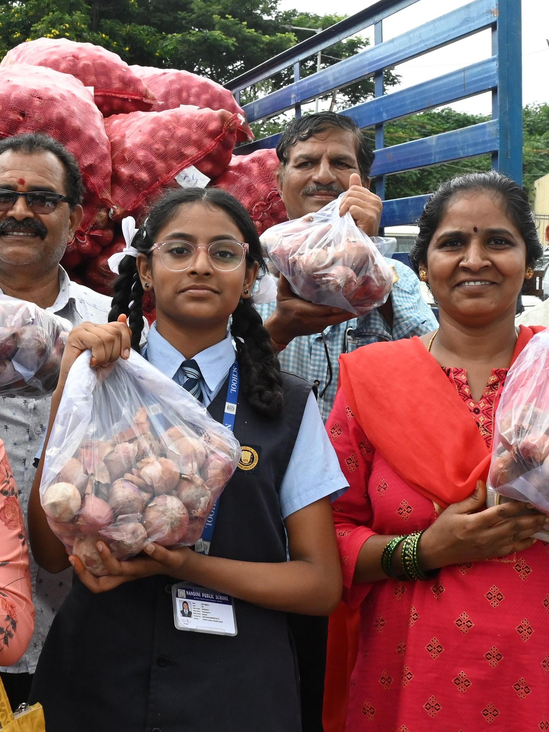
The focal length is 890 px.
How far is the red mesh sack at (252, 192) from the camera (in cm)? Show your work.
Edges: (260, 149), (260, 232)
True size: about 31.5 cm
Size in the image = 232 - 149 = 83 px
Distance = focal length * true size / size in the image = 890 * 31.5 / 83 = 337.8 cm
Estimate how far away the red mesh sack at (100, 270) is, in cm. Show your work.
Edges: (119, 235), (104, 294)
True size: about 20.8 cm
Size in the image = sqrt((119 - 104)^2 + (294 - 235)^2) = 61 px
Distance = focal length * true size / size in the image = 890 * 20.8 / 61 = 303.5 cm
